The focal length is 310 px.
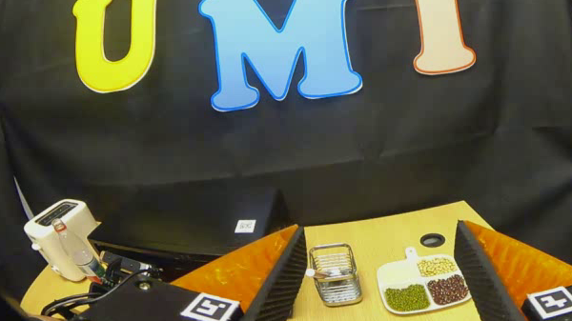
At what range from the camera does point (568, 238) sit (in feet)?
1.835

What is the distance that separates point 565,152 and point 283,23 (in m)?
0.796

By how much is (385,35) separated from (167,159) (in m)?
0.616

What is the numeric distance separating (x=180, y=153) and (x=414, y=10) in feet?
2.192

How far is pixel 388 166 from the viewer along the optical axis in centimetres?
67.9

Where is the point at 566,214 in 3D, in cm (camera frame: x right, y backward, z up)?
(71.8, -55.3, -22.3)

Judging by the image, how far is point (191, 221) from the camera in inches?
19.71

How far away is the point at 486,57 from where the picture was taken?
0.564 metres

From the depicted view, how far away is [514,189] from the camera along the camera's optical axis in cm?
62.3

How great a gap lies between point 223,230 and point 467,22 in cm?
71.0

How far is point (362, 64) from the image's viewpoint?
61.2cm

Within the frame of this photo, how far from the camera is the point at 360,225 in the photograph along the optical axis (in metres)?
0.686

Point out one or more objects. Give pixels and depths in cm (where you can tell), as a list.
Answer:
- white toaster (44, 235)
- small wire basket (336, 274)
- bean tray (425, 287): 44.4 cm

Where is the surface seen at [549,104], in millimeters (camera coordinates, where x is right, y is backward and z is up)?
(630, -522, 127)

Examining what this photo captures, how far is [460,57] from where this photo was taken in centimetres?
57.6
